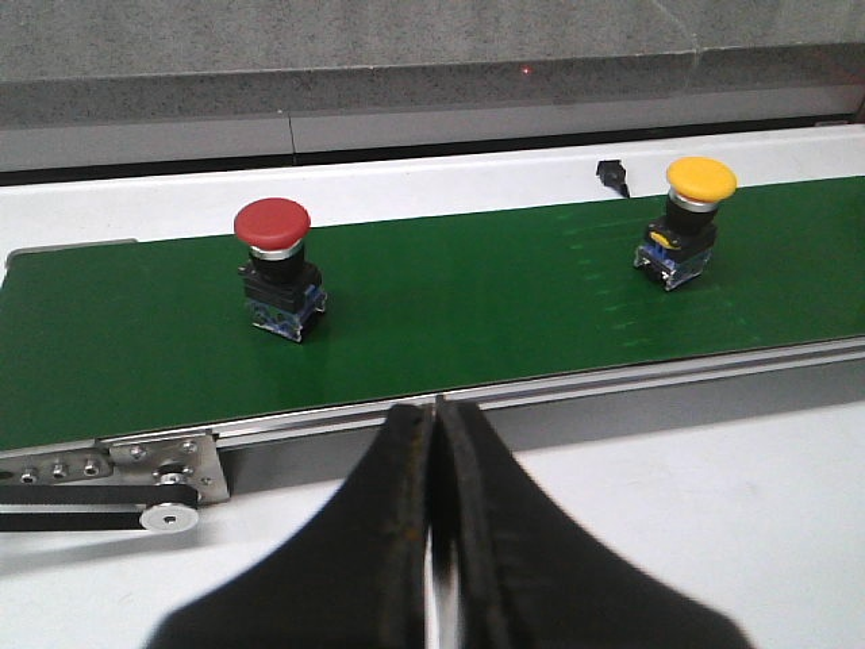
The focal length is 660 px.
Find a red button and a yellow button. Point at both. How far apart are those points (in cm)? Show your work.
Red button: pixel (272, 223), depth ≈ 32.9 cm
Yellow button: pixel (698, 179), depth ≈ 37.2 cm
Gap across the image ≈ 22.9 cm
Depth gap = 37.2 − 32.9 = 4.3 cm
Distance = √(gap across the image² + depth gap²) = √(22.9² + 4.3²) = 23.3 cm
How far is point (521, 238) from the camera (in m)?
0.444
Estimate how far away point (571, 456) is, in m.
0.409
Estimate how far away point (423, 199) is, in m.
0.590
